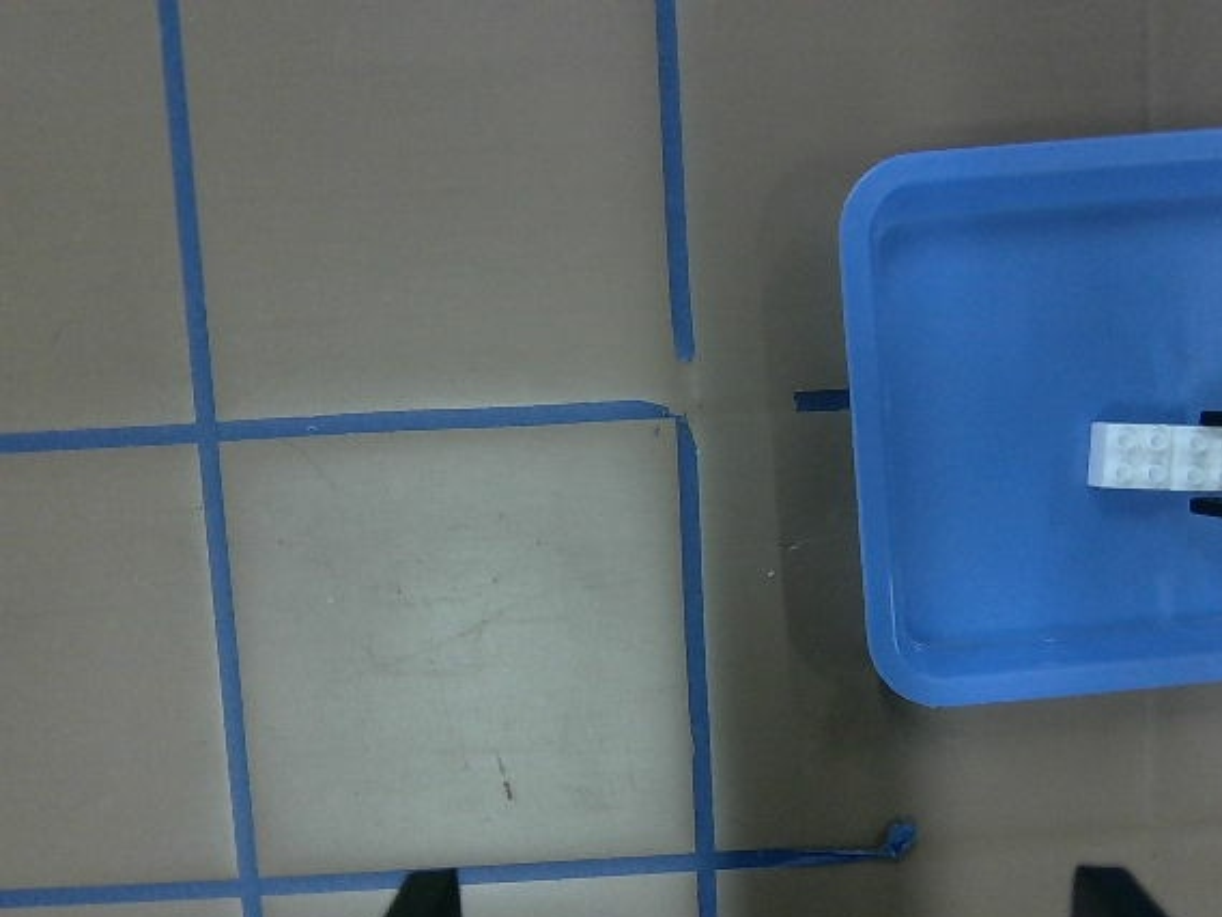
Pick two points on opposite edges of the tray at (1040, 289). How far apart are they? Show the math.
Physical size ≈ 26.5 cm
Edge pixels: (1104, 139), (1143, 685)
Size in pixels = sqrt((1143 - 1104)^2 + (685 - 139)^2) = 547 px
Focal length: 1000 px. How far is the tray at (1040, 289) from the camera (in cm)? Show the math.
Distance from the camera = focal length * physical size / size in pixels = 1000 * 26.5 / 547 = 48.4 cm
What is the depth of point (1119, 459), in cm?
49.5
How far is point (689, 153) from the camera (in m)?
0.495
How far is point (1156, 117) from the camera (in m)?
0.498
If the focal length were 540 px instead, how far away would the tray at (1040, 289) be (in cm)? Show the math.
Distance from the camera = focal length * physical size / size in pixels = 540 * 26.5 / 547 = 26.2 cm
